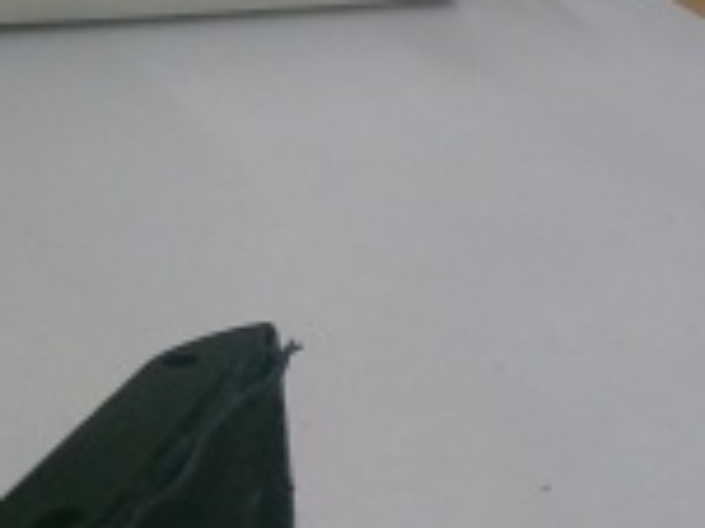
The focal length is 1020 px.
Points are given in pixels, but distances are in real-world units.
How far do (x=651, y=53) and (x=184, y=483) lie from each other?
0.415 metres

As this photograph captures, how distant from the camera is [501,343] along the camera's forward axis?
0.264 meters

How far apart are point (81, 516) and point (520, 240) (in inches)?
9.72

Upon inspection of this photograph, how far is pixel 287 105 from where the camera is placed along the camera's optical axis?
1.144 ft

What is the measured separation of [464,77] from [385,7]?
61 millimetres

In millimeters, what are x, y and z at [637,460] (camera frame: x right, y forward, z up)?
(68, 235, -47)

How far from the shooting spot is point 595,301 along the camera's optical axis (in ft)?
0.938

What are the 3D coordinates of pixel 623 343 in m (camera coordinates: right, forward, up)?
(0.074, 0.272, -0.022)

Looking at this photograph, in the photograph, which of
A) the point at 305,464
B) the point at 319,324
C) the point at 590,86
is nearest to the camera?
the point at 305,464

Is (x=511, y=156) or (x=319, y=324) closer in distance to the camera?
(x=319, y=324)

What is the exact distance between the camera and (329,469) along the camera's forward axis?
222 millimetres

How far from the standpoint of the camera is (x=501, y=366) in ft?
0.845

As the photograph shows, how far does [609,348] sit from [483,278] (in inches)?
1.62

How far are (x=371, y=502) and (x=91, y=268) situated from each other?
3.79 inches

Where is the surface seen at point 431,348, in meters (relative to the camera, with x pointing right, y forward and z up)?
(0.021, 0.259, -0.021)

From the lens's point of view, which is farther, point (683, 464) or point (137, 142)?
point (137, 142)

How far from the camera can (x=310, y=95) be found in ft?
1.174

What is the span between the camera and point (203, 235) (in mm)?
284

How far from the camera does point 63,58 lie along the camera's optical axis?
35.0 centimetres

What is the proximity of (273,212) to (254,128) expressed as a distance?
0.153ft

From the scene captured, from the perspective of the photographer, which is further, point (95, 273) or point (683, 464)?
point (95, 273)

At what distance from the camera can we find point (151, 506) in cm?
7.2

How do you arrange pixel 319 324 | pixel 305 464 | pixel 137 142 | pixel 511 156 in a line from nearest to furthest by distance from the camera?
1. pixel 305 464
2. pixel 319 324
3. pixel 137 142
4. pixel 511 156
